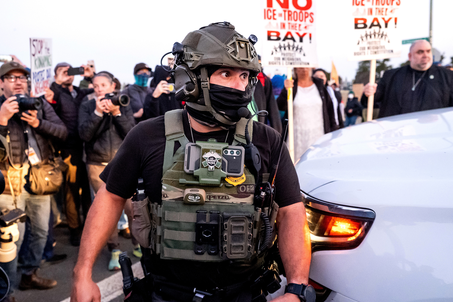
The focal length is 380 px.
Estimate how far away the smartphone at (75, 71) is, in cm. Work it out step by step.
Edges: (67, 71), (84, 70)
True span across the view ≈ 16.0 cm
Span in pixels = √((84 - 67)² + (71 - 70)²) = 17 px
Depth = focal length · true span / span in pixels = 380 · 16.0 / 17 = 357.6 cm
